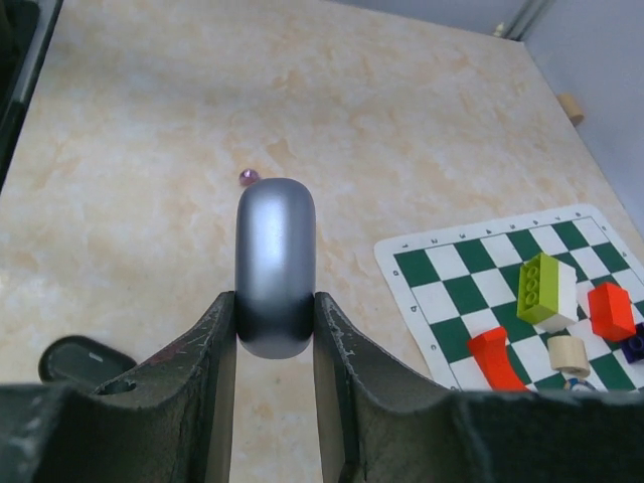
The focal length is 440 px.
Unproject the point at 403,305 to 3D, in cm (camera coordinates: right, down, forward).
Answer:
(7.2, 5.8, 39.9)

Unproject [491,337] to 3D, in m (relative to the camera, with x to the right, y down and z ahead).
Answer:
(0.143, 0.082, 0.380)

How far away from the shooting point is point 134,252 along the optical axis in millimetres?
345

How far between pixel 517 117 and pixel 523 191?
15.1cm

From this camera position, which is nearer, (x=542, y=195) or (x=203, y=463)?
(x=203, y=463)

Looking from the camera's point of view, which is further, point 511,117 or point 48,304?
point 511,117

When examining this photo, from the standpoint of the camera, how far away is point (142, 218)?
0.364 metres

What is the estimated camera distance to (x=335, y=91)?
54.1 centimetres

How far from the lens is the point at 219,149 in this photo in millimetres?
433

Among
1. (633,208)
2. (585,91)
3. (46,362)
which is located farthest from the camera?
(585,91)

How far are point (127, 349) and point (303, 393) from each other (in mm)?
134

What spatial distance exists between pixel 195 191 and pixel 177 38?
231mm

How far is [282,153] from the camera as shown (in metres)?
0.455

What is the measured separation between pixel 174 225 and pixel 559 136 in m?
0.555

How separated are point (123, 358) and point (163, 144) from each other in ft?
0.717

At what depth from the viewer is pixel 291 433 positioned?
31.0cm

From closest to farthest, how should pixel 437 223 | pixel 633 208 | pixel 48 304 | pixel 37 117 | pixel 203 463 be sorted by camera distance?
pixel 203 463
pixel 48 304
pixel 37 117
pixel 437 223
pixel 633 208

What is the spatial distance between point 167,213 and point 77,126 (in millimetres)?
129

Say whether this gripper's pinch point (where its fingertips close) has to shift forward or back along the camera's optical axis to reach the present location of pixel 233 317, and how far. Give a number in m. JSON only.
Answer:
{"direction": "back", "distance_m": 0.021}

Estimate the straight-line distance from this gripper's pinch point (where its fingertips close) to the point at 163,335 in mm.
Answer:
204

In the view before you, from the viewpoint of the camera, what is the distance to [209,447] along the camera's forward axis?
0.072 m

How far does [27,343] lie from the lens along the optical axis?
0.933ft

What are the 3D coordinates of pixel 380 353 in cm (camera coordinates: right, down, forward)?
(1.3, 2.4, 9.6)

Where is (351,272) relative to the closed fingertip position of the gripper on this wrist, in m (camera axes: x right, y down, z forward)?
(0.041, 0.007, 0.254)

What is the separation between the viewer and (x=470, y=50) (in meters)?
0.703

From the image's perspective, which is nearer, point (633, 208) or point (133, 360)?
point (133, 360)

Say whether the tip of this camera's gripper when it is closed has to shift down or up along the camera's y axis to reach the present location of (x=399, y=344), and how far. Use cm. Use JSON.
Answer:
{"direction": "down", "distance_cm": 6.7}
